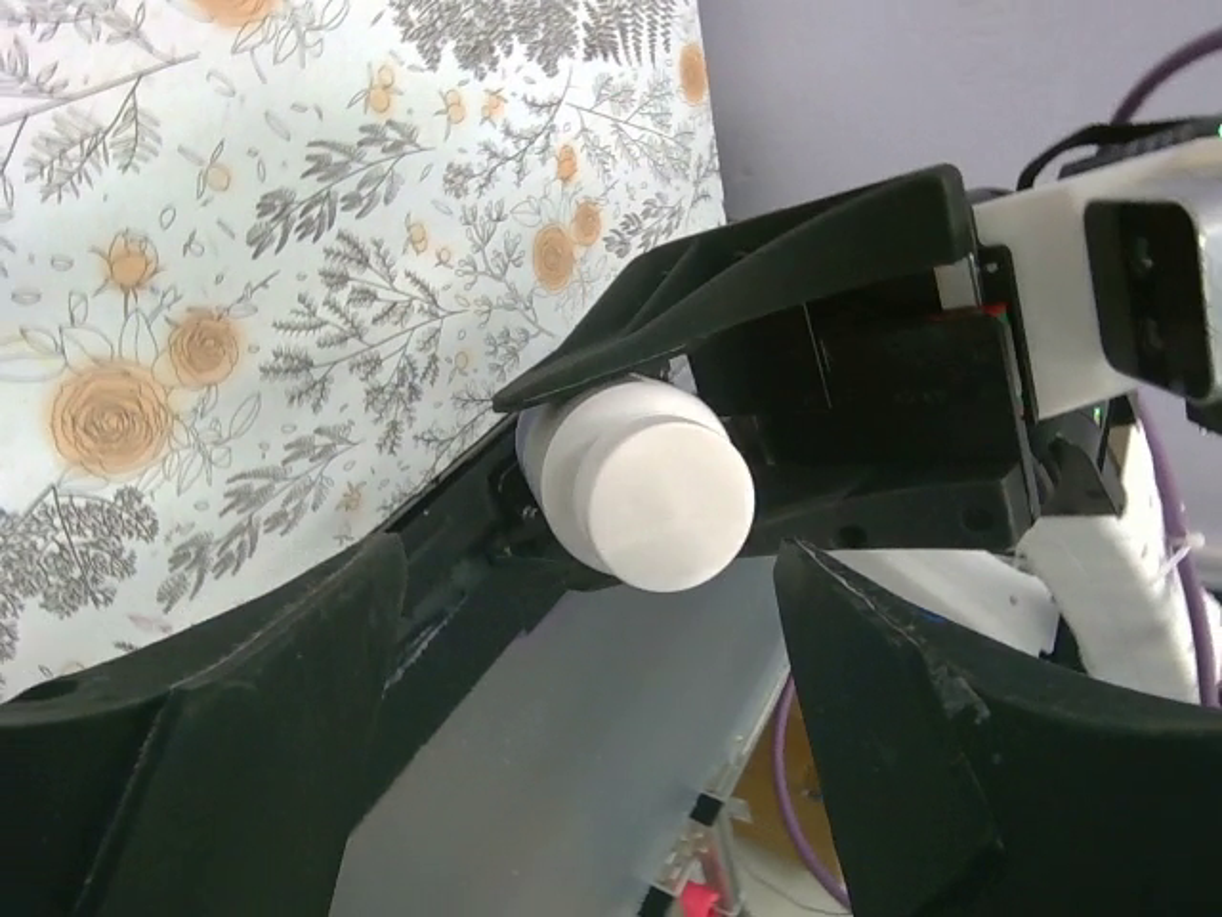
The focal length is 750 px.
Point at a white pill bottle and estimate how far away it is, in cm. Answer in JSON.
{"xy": [638, 478], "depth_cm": 16.1}
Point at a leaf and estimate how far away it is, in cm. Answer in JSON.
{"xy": [86, 348], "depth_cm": 25.1}
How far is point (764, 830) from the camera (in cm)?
208.9
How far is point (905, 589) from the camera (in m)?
0.43
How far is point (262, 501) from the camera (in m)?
0.31
